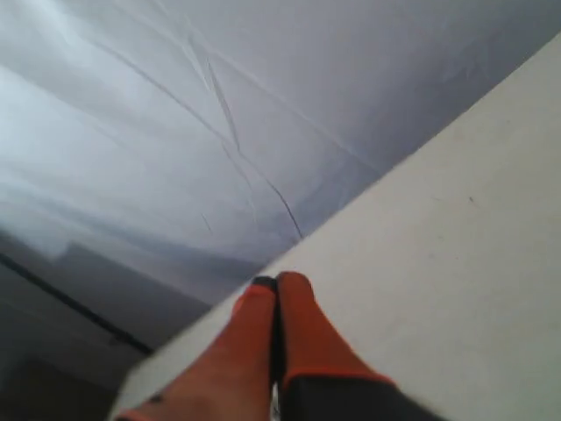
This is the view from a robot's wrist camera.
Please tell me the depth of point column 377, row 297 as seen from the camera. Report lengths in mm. 537
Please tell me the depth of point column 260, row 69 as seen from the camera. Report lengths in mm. 725
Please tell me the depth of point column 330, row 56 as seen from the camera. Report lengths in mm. 701
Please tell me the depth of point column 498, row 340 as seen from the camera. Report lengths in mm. 377
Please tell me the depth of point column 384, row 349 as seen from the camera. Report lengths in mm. 478
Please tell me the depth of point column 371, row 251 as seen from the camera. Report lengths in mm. 607
